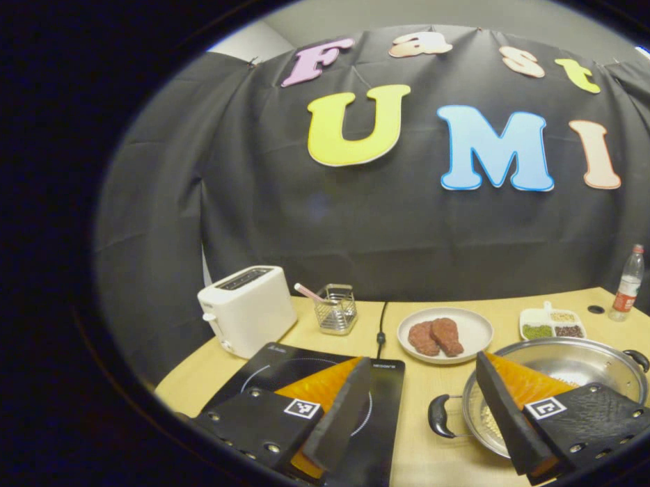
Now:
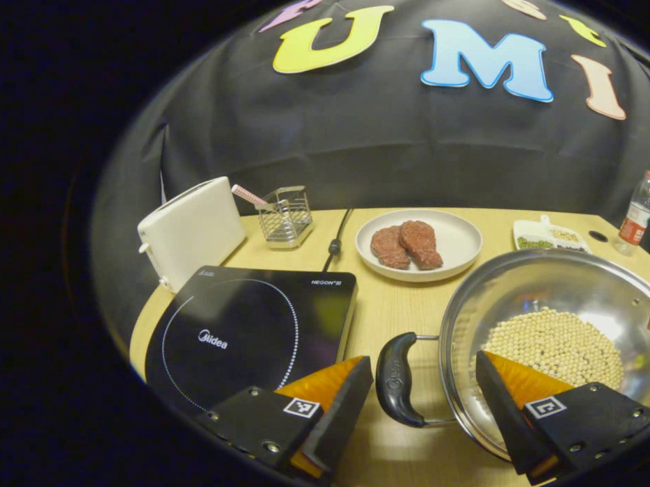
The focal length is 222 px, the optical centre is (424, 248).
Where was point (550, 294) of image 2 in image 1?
[546, 369]
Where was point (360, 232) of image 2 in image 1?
[399, 327]
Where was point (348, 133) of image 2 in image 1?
[384, 238]
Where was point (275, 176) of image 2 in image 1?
[319, 267]
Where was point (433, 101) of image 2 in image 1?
[453, 205]
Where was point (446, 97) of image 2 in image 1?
[463, 199]
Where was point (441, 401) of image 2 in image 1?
[464, 432]
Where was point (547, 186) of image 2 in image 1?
[551, 271]
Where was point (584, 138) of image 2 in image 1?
[583, 219]
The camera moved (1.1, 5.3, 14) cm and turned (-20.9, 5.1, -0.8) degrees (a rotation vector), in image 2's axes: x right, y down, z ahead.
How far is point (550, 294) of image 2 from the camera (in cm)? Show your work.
Same point in image 1: (546, 369)
Lens distortion: too large to triangulate
Depth ≈ 25.0 cm
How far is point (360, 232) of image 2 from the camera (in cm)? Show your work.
Same point in image 1: (399, 327)
Lens distortion: too large to triangulate
Depth ≈ 38.8 cm
